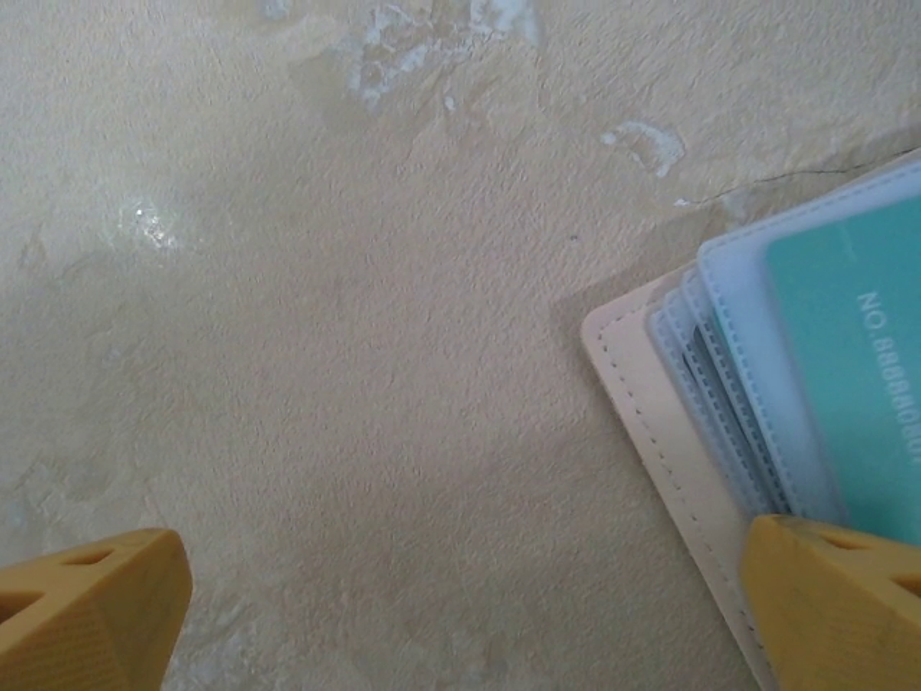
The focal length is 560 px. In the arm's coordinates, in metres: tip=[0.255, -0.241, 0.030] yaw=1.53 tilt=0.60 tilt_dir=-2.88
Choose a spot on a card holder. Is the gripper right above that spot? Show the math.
Card holder: pixel (642, 418)
Going straight down, the gripper lands at: (475, 526)
Error right in the picture ~ 0.031 m
Error up in the picture ~ 0.021 m
Picture right, in the arm's axes = (cos(yaw), sin(yaw)) = (cos(1.53), sin(1.53)) = (0.041, 0.999)
Picture up, in the arm's axes = (-sin(yaw), cos(yaw)) = (-0.999, 0.041)
Move = error right * picture right + error up * picture up = 0.031 * (0.041, 0.999) + 0.021 * (-0.999, 0.041) = (-0.020, 0.032) m
New position = tip + move = (0.255, -0.241) + (-0.020, 0.032) = (0.235, -0.209) m
Length of the move = sqrt((-0.020)**2 + 0.032**2) = 0.038 m
Lined up (within 0.02 m)? 0.038 >= 0.02, so no
